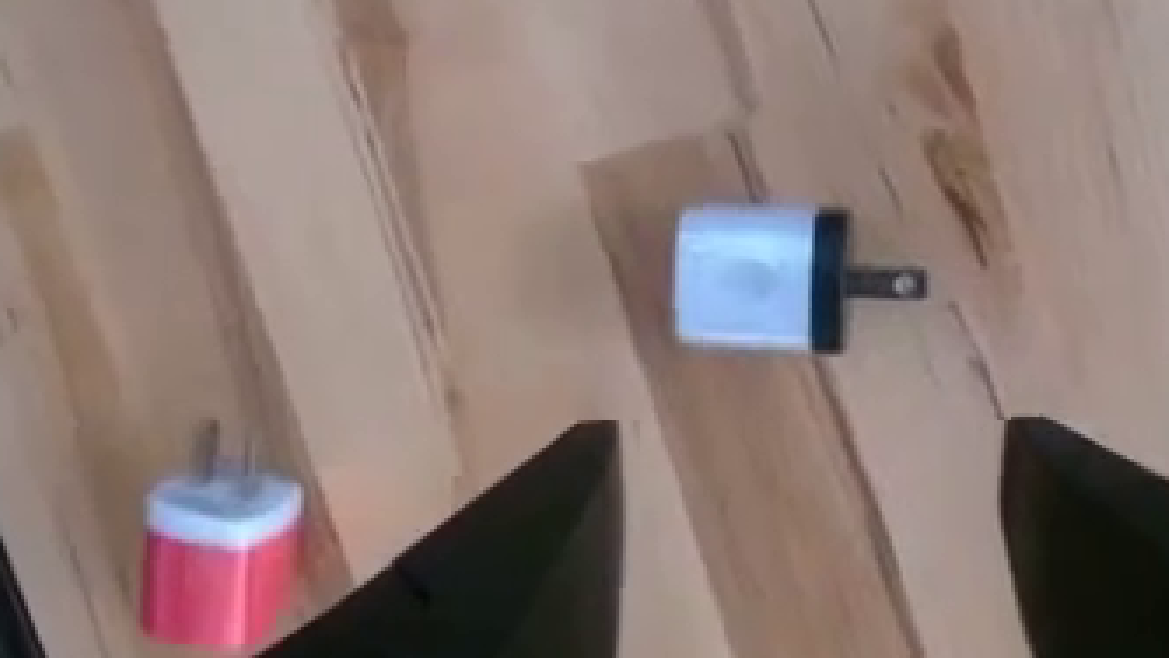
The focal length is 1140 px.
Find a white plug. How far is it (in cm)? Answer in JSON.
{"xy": [764, 285], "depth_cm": 22.5}
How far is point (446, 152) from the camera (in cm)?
26.3
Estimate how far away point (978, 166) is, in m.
0.245
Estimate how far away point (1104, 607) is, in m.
0.083
